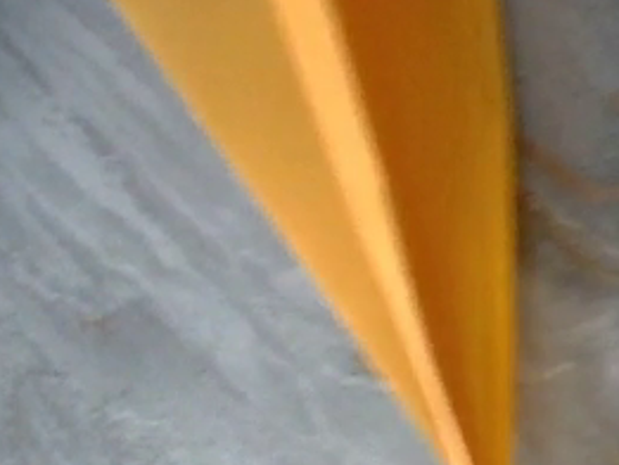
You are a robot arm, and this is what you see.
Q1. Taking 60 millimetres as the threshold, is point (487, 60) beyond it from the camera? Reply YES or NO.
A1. YES

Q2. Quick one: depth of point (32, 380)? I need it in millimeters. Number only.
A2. 189

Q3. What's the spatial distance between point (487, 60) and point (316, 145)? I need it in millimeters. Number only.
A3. 22

